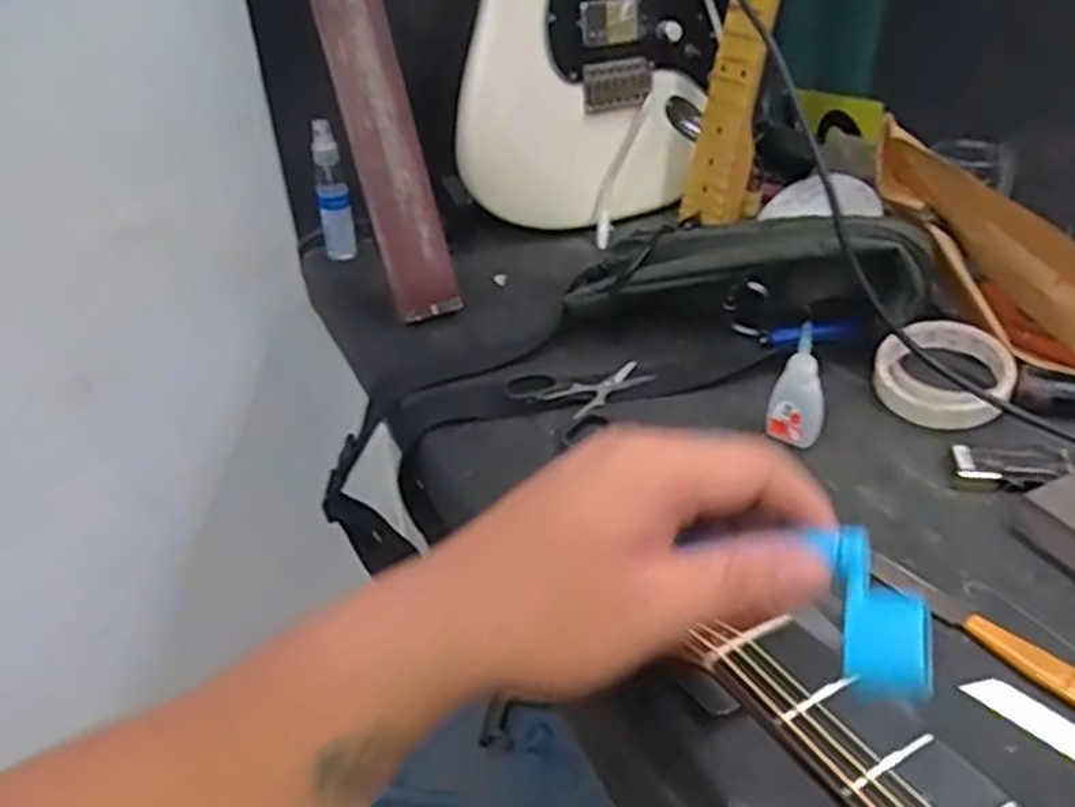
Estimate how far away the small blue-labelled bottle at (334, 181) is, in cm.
80.5
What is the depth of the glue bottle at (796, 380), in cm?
56.5
